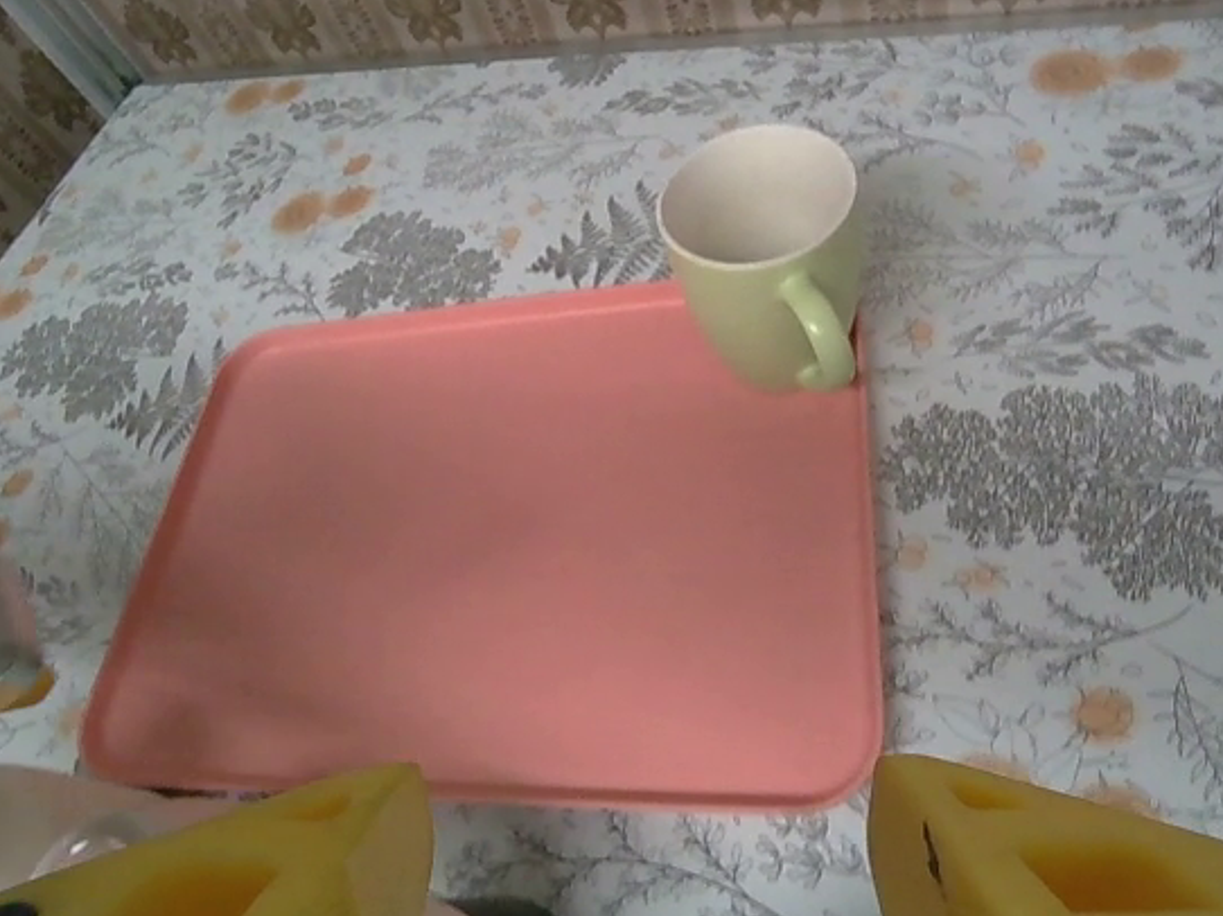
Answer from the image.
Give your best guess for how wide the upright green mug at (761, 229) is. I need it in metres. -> My estimate is 0.081 m.
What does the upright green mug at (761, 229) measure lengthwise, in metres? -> around 0.117 m
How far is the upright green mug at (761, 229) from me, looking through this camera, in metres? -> Close to 0.403 m.
